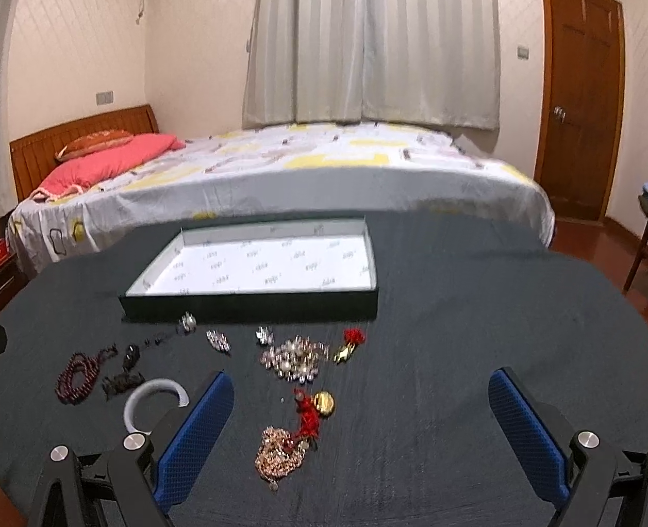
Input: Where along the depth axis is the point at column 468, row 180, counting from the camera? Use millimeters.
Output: 633 mm
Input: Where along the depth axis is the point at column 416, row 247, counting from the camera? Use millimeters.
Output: 488 mm
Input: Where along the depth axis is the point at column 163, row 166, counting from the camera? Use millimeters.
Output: 1142 mm
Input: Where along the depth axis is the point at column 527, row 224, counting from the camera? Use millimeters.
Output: 637 mm
